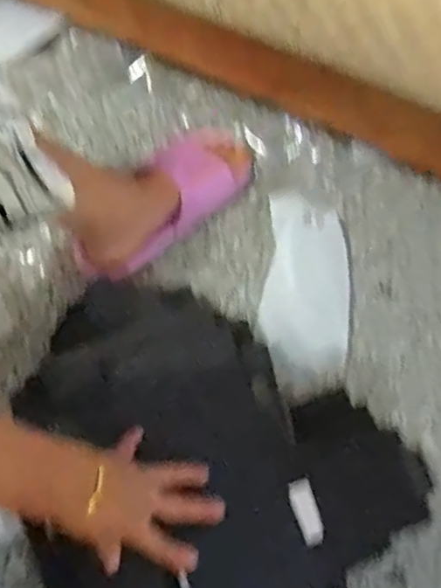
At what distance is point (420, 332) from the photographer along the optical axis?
668 millimetres

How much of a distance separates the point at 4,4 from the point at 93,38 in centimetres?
13.5

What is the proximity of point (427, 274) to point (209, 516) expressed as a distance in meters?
0.360

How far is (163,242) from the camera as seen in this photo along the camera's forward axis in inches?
26.15

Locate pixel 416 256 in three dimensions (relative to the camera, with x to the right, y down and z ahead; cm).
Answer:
(22.4, -4.3, 68.7)

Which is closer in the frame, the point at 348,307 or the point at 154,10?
the point at 348,307

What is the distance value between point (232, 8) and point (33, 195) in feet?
0.694

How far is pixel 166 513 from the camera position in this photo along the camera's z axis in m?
0.512

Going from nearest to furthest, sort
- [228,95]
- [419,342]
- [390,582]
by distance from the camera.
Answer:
[390,582] < [419,342] < [228,95]

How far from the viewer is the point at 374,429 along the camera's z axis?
644 mm

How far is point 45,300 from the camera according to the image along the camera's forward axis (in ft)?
2.155

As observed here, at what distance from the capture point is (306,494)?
0.564 metres

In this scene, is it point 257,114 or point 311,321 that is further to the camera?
point 257,114

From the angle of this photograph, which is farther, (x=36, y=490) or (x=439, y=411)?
(x=439, y=411)

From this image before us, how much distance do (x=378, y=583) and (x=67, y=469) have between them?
14.00 inches

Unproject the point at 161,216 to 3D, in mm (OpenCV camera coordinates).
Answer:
(-64, -85, 647)

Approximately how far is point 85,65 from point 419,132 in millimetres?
416

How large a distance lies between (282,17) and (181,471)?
385 millimetres

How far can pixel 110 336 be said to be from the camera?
58.7cm

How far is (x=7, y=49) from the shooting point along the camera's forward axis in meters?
0.761

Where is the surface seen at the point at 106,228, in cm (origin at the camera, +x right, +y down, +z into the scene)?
(-11.9, -6.9, 62.5)

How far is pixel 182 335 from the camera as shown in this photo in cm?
61.4

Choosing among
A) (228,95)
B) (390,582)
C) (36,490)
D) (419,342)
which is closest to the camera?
(36,490)
